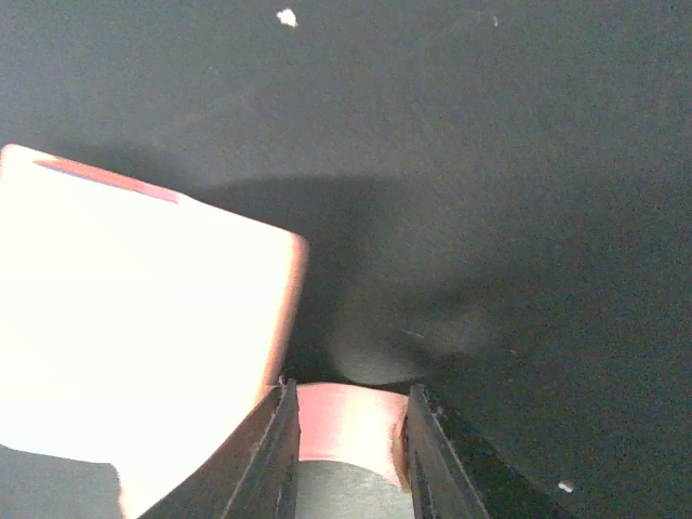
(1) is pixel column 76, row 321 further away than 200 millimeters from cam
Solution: no
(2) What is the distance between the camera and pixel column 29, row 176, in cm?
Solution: approximately 13.2 centimeters
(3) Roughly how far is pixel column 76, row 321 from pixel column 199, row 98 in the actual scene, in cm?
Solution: approximately 8.9 centimeters
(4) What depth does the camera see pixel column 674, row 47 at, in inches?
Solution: approximately 4.0 inches
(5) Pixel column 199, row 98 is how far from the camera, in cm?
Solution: approximately 15.6 centimeters
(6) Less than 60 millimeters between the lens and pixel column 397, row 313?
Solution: no
